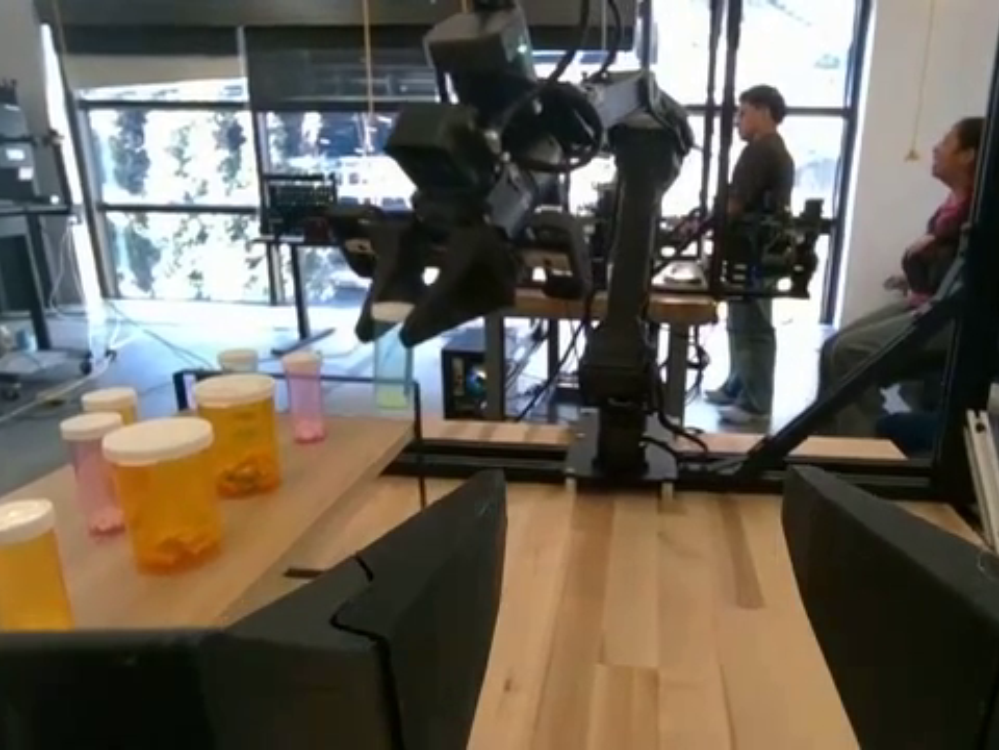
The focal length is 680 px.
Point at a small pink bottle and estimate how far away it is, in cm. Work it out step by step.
Pixel: (86, 428)
Endpoints: (91, 413), (93, 534)
Span in pixels = √((93 − 91)² + (534 − 413)²) = 121 px
Physical span ≈ 6.6 cm
Distance from the camera = focal length × physical span / span in pixels = 680 × 6.6 / 121 = 37.1 cm
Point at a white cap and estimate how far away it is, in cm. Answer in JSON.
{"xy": [169, 438], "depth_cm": 31.7}
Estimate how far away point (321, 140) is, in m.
4.17
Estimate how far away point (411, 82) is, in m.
4.09
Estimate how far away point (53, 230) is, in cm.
385.7
